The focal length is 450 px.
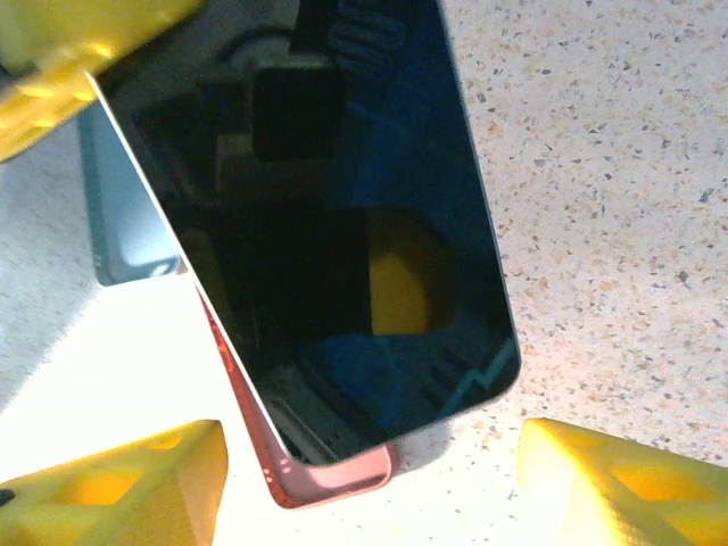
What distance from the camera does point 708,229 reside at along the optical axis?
170mm

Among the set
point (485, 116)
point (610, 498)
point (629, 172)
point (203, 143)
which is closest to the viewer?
point (610, 498)

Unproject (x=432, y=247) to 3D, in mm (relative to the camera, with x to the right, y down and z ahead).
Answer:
(15, -7, 98)

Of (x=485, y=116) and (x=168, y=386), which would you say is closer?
(x=485, y=116)

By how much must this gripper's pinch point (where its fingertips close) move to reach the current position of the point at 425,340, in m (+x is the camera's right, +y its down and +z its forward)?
(0.012, -0.020, 0.009)

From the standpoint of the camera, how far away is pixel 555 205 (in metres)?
0.19

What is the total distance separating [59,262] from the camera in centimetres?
30.6

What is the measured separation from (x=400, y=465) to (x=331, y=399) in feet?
0.43

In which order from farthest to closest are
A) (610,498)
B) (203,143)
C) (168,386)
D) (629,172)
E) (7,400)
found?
1. (7,400)
2. (168,386)
3. (629,172)
4. (203,143)
5. (610,498)

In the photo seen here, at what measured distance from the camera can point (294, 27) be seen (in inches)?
3.35

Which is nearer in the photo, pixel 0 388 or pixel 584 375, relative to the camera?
pixel 584 375

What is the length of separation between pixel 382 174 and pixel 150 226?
0.731ft

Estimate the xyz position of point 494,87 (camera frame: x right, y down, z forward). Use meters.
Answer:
(0.058, -0.086, 0.199)

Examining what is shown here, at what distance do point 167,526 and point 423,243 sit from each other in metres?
0.07

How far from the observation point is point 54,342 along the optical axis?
1.008 feet

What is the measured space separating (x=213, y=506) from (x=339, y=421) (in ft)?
0.10

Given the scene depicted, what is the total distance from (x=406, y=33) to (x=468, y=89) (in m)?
0.13

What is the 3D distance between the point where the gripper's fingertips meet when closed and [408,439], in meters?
0.13

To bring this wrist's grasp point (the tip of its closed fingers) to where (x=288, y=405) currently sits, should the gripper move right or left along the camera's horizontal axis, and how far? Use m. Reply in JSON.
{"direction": "left", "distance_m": 0.019}

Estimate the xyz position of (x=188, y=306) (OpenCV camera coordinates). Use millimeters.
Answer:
(-105, 17, 263)

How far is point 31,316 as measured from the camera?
0.32 meters

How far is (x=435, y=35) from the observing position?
0.292 feet

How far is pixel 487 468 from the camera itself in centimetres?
20.0

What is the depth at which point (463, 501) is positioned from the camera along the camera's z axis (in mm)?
203

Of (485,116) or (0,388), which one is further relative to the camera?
(0,388)

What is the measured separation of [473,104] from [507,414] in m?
0.14

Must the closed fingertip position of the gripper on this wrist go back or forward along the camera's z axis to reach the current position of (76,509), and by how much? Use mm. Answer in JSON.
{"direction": "back", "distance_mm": 33}
